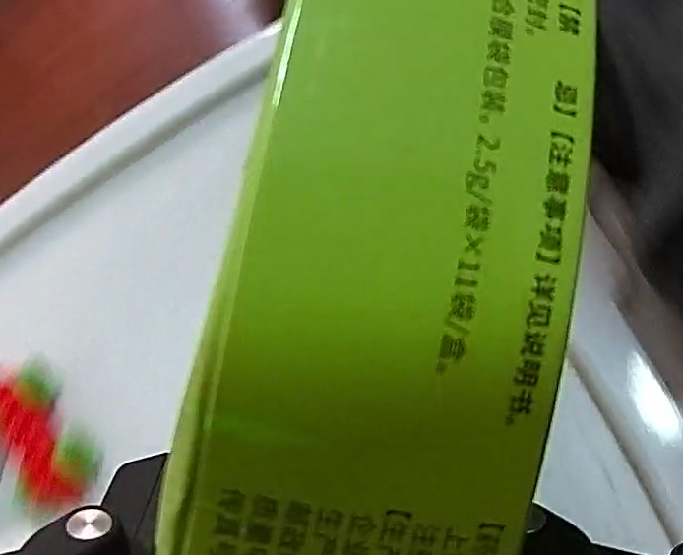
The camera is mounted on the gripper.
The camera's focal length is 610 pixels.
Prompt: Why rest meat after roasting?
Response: So it keeps its juices.

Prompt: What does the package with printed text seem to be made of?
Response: It seems to be made of thin, glossy cardboard.

Prompt: Could you tell me how far apart pixel (312, 79) and pixel (299, 352) really are (mm)? Leave out the unit.
Response: 28

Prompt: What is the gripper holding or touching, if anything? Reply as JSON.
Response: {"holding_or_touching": "green box with Chinese text"}

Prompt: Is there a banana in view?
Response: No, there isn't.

Prompt: I want to know how far pixel (21, 136) is from the green box @ (382, 328). Use mm. Leave out the unit.
Response: 1067

